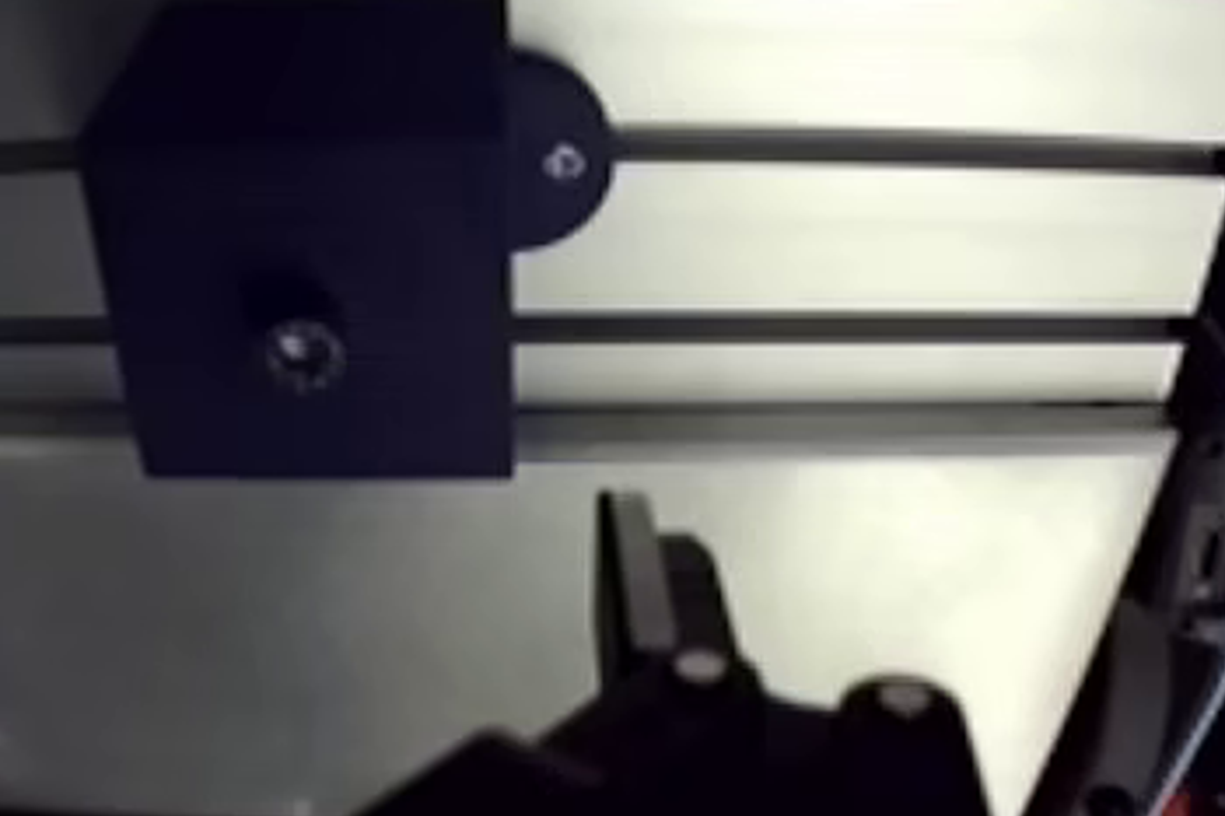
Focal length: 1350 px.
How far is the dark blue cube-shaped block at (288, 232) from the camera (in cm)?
23.8
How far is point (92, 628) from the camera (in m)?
0.382
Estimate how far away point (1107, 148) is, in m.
0.300
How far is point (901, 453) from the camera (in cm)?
33.4
